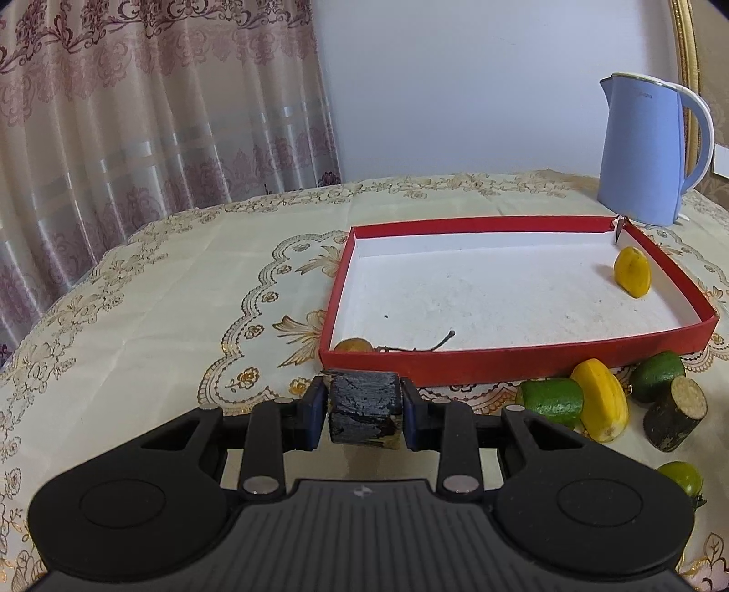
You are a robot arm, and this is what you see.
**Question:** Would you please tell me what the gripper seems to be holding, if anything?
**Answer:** A dark, block-shaped object.

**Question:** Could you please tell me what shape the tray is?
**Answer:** Rectangular.

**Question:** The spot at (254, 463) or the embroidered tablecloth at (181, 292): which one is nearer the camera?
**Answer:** spot at (254, 463)

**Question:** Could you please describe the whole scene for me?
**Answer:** A robot gripper is over a table covered with a pale, floral-patterned tablecloth, with a red-rimmed white tray in front of it. Several green and yellow items that look like fruit or vegetables lie near the tray, and a few small items are inside it. A blue pitcher stands behind the tray on the right, and a patterned curtain hangs in the background on the left.

